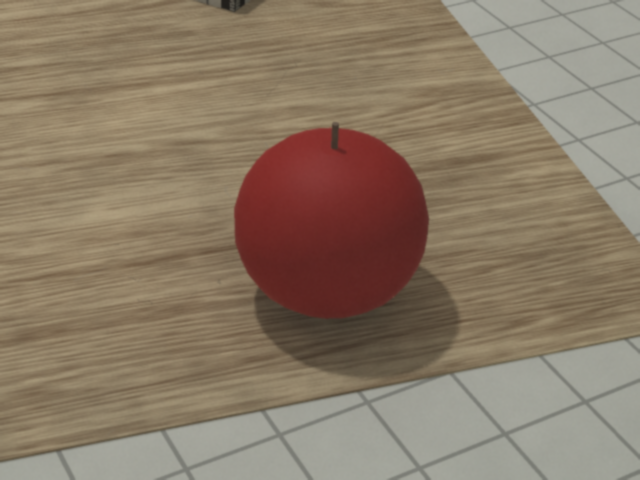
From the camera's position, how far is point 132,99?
0.612 metres

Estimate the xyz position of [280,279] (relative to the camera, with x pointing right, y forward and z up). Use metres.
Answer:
(-0.014, 0.458, -0.014)

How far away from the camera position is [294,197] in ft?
1.473

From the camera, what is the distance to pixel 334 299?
0.458 meters

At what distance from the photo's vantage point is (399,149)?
584 millimetres

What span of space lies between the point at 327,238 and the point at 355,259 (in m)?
0.013

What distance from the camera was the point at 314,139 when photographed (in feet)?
1.530

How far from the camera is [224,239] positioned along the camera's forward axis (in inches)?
20.74

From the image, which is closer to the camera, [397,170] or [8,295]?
[397,170]

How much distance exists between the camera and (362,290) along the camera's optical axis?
457 mm

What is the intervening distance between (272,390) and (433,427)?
0.059m

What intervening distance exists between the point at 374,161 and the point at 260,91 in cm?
17.6

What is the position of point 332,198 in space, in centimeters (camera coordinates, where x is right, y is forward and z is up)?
(0.4, 44.6, 1.4)

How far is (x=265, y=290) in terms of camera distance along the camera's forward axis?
47.0 cm

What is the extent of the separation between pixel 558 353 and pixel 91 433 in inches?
6.85

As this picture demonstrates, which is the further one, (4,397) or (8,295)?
(8,295)

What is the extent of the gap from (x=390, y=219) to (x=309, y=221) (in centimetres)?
2.9

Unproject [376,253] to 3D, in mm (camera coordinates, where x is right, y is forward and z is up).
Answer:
(20, 450, -5)

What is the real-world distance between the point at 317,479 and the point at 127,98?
0.836 feet

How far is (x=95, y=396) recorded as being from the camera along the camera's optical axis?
452mm
